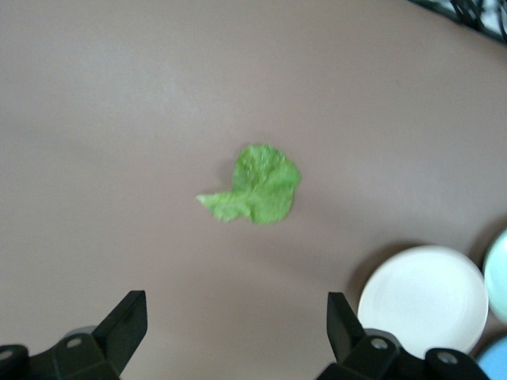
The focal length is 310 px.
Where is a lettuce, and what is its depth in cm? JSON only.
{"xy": [259, 187], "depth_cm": 49.9}
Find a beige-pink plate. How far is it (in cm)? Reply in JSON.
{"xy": [421, 298], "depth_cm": 53.0}
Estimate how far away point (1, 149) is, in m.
0.488
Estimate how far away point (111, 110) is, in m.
0.484
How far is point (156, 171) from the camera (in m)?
0.499
